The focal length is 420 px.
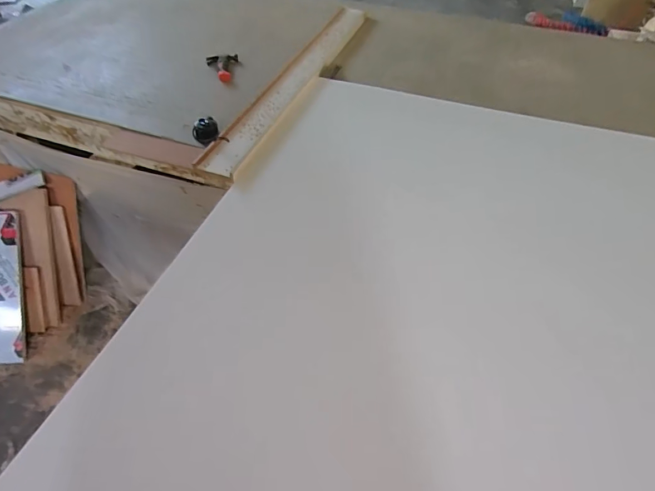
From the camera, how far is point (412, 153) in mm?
1070

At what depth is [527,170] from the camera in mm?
1079

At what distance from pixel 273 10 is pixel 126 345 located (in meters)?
1.416

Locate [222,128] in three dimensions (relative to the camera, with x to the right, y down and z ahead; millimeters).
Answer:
(-285, -318, 1140)

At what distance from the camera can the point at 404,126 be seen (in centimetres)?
107.2

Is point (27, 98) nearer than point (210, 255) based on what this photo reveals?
No

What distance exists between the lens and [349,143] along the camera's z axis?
3.528ft

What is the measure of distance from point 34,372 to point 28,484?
3.644 ft

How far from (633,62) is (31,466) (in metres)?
1.934

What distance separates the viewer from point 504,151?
1.084 meters

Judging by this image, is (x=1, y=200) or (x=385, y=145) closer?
(x=385, y=145)

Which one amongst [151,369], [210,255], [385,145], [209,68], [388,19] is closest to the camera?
[151,369]

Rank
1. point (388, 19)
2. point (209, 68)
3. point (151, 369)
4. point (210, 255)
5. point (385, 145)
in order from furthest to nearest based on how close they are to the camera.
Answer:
point (388, 19) → point (209, 68) → point (385, 145) → point (210, 255) → point (151, 369)

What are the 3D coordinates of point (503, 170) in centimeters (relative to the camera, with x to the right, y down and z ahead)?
(45.1, -19.4, 108.6)

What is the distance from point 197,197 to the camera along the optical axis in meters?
1.248

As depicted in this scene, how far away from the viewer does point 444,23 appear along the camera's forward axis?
64.43 inches

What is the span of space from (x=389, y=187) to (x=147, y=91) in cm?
78.8

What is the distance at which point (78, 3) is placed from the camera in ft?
5.487

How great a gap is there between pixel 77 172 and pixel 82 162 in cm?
8.0

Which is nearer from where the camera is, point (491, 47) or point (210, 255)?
point (210, 255)

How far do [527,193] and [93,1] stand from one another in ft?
5.886

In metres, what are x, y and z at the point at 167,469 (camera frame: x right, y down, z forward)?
(-0.228, 0.319, 0.603)

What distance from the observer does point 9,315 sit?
146.5 cm
